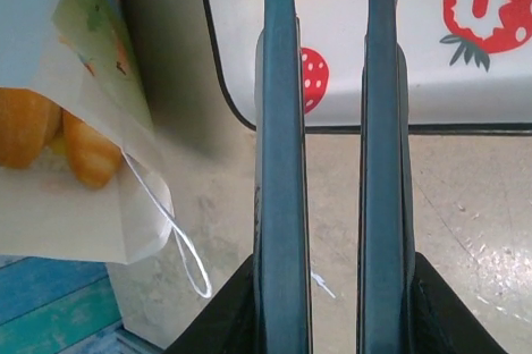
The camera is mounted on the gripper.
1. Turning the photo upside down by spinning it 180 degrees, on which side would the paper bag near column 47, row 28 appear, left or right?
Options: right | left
right
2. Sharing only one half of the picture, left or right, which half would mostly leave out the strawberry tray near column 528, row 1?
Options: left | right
left
